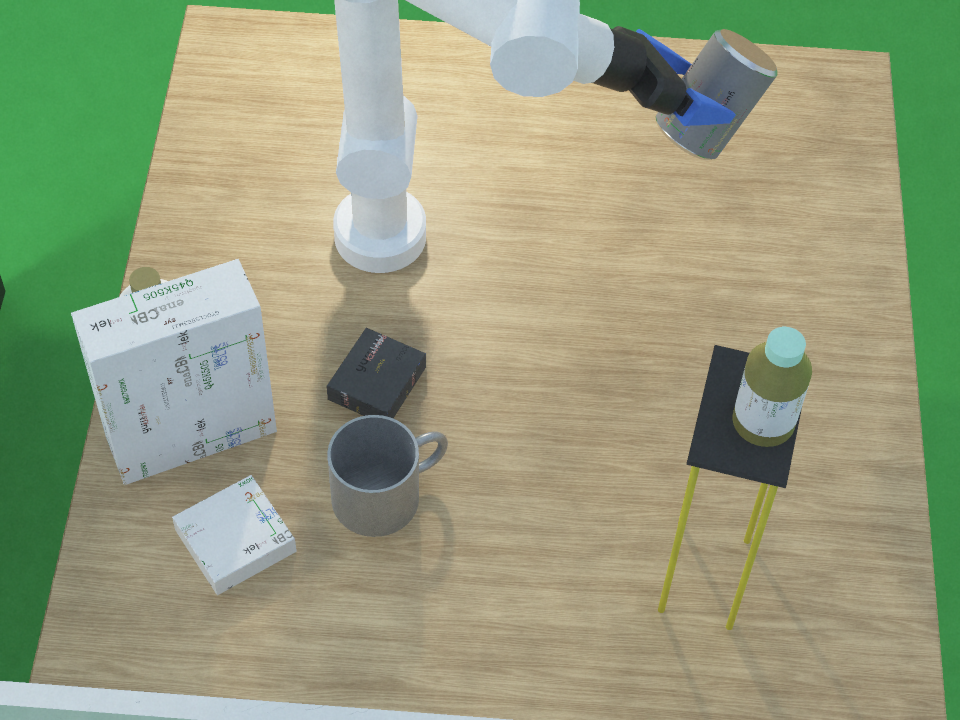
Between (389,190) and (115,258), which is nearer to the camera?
(389,190)

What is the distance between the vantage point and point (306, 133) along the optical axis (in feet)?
6.638

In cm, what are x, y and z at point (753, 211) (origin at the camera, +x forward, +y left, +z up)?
(197.4, -30.7, 16.7)

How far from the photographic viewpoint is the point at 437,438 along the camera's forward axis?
1712 mm

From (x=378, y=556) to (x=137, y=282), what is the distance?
1.170ft

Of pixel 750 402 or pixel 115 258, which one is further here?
pixel 115 258

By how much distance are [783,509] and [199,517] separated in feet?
1.892

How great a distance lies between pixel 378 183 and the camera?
1.797 metres

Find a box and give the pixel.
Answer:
(234,534)

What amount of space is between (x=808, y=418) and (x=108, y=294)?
125.6 cm

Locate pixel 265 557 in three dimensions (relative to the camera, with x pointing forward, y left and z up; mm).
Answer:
(1686, 205, -189)

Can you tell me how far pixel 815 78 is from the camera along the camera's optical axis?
209.2cm

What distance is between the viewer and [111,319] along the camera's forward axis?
5.254 ft

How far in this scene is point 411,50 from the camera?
2102mm

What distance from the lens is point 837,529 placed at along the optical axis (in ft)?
5.723

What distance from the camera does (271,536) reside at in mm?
1693

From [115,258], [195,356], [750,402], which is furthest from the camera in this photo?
[115,258]

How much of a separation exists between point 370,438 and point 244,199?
0.378 meters
